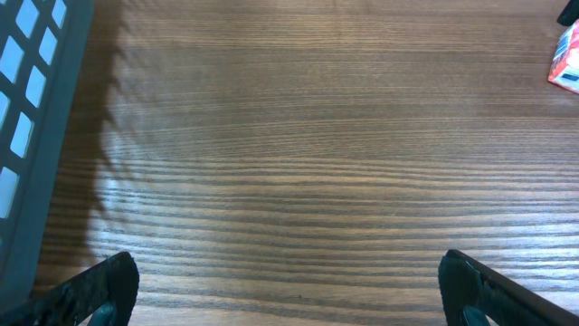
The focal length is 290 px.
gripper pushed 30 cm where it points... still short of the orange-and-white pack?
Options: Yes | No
No
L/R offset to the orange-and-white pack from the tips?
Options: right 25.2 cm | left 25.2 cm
right 25.2 cm
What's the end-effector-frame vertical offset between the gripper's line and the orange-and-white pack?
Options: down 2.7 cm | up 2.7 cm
up 2.7 cm
